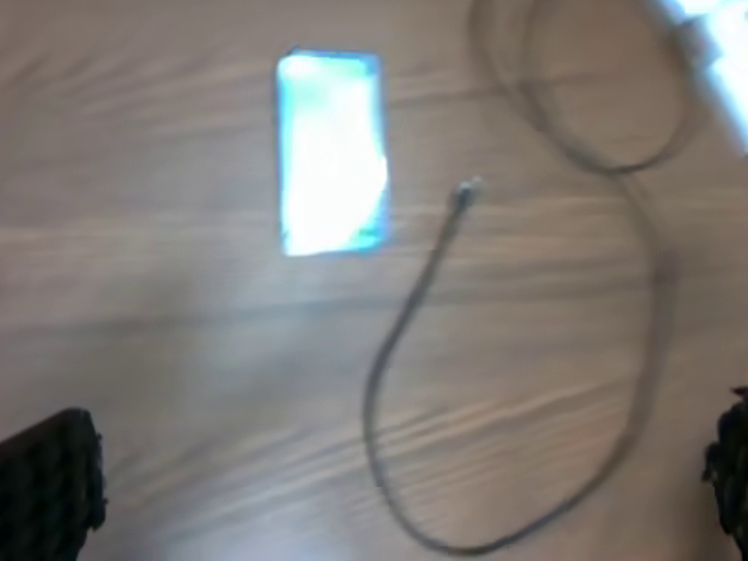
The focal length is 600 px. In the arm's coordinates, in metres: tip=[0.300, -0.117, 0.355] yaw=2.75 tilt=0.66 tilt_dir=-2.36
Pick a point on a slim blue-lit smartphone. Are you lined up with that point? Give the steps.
Slim blue-lit smartphone: pixel (334, 160)
Going straight down, the gripper lands at: (244, 340)
Offset right in the image ≈ 0.061 m
Offset up in the image ≈ 0.139 m
Image right, in the arm's axes = (cos(yaw), sin(yaw)) = (cos(2.75), sin(2.75)) = (-0.924, 0.382)
Image up, in the arm's axes = (-sin(yaw), cos(yaw)) = (-0.382, -0.924)
Move = offset right · image right + offset up · image up = 0.061 · (-0.924, 0.382) + 0.139 · (-0.382, -0.924) = (-0.109, -0.105) m
New position = tip + move = (0.300, -0.117) + (-0.109, -0.105) = (0.191, -0.222) m
Distance to move = √((-0.109)² + (-0.105)²) = 0.151 m
Lined up (within 0.02 m)? 0.151 ≥ 0.02, so no
